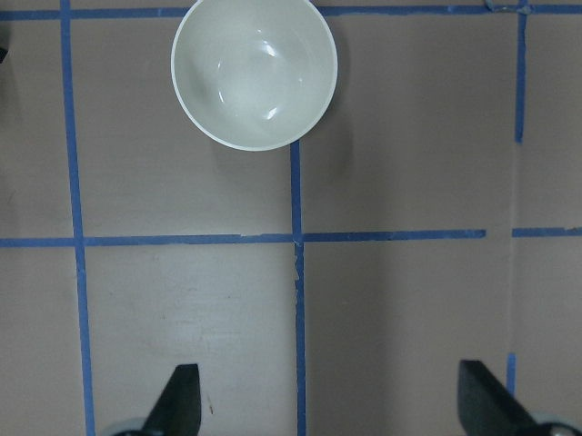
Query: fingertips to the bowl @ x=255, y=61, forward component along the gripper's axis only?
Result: 305 mm
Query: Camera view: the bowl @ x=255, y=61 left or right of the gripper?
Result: Left
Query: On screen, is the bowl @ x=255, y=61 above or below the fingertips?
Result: Above
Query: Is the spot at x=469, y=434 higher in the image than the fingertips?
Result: No
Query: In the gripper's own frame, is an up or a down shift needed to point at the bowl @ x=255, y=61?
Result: Up
